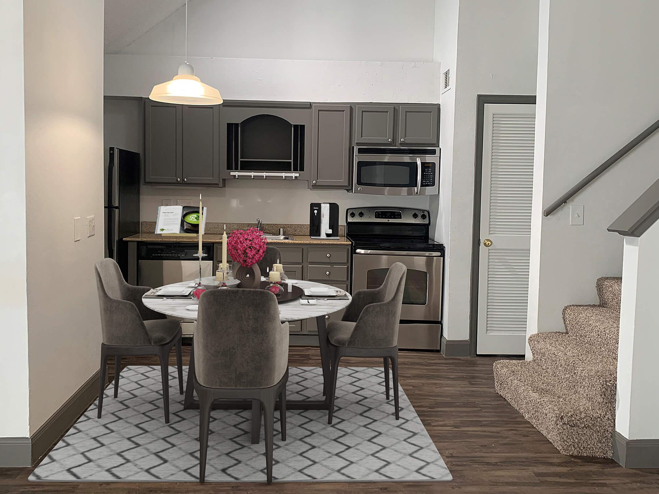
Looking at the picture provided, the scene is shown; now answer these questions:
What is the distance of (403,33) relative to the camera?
5.71 m

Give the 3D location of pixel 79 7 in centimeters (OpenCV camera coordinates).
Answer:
(-145, -139, 346)

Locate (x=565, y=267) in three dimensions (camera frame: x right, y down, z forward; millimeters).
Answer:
(1519, 134, 3927)

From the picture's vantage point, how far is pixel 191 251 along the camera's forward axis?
204 inches

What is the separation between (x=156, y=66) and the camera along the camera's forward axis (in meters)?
5.41

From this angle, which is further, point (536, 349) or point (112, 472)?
point (536, 349)

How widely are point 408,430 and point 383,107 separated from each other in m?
3.03

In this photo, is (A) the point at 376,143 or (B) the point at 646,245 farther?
(A) the point at 376,143

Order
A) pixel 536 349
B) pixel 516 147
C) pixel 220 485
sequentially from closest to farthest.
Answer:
pixel 220 485 → pixel 536 349 → pixel 516 147

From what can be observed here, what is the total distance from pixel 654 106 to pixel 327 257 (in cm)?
266

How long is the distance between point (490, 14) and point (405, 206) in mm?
1851

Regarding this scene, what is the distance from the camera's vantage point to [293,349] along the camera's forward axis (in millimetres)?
5213

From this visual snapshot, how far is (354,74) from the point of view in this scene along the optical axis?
18.3 ft

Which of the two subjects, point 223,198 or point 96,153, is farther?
point 223,198

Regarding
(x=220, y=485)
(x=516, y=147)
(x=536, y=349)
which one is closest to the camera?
(x=220, y=485)

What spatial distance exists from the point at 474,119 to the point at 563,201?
139 cm

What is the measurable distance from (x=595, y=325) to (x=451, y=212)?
70.2 inches

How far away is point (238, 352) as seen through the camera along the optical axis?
2.65m

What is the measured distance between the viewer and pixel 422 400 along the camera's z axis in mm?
3944

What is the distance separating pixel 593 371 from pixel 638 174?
4.75 ft

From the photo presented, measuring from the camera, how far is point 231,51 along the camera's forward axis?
18.5 feet

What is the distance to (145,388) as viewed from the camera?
13.2 feet

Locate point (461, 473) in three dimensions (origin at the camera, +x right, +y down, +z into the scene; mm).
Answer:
(635, 1089, 2917)
